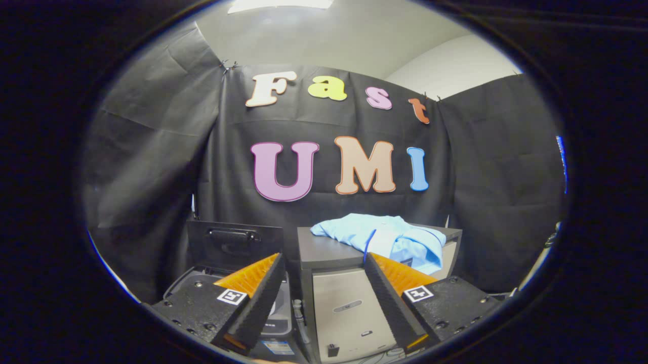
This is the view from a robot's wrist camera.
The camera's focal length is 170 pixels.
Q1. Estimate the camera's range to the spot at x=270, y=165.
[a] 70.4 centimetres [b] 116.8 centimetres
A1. a

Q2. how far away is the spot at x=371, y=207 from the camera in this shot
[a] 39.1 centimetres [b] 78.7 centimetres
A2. b

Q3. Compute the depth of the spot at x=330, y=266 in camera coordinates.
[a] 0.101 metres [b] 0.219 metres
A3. b

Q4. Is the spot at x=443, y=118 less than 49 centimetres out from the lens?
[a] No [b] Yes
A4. a

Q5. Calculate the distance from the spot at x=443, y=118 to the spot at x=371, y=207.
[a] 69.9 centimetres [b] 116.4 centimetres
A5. b

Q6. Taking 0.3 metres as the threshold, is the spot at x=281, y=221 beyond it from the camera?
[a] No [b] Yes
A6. b

